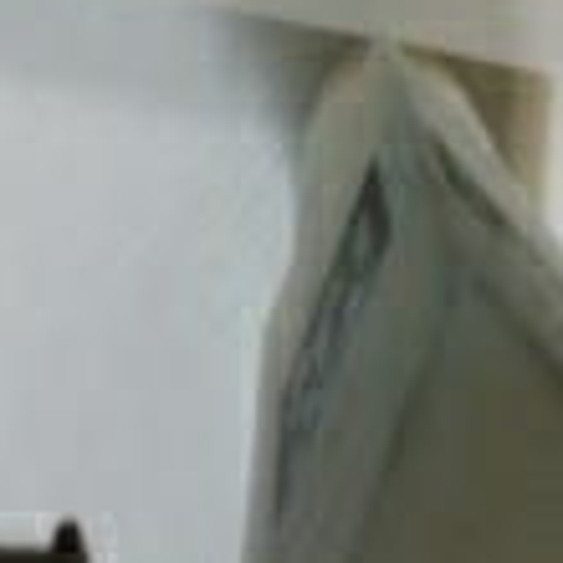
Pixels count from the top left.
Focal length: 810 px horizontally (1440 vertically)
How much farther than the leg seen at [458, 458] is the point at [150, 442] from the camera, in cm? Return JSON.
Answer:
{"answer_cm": 9.8}
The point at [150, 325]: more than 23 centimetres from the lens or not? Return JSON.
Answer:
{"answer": false}
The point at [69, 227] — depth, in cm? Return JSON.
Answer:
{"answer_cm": 14.3}
